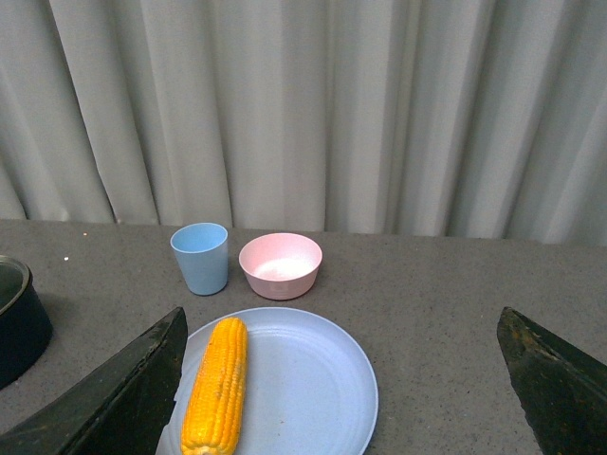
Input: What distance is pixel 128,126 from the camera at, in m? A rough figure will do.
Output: About 0.62 m from the camera.
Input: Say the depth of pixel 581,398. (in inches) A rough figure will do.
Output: Roughly 3 in from the viewpoint.
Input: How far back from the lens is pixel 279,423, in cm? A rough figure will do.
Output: Roughly 36 cm from the viewpoint.
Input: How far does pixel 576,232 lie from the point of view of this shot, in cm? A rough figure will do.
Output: 65 cm or so.
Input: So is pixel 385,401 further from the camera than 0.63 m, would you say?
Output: No.
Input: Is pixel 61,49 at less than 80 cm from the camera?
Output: Yes.
